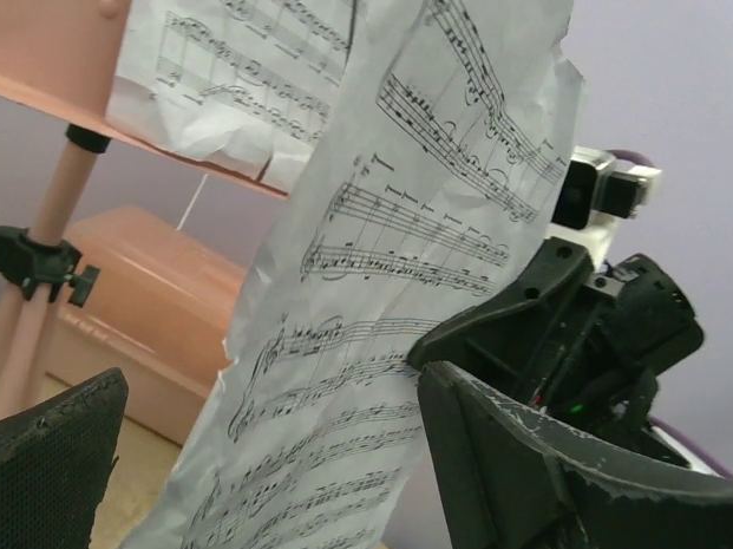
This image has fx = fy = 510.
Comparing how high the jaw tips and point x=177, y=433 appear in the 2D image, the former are higher.
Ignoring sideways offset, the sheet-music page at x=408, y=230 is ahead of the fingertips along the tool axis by 4.7 cm.
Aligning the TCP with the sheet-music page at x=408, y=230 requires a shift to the right.
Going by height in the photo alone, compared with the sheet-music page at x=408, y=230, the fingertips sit lower.
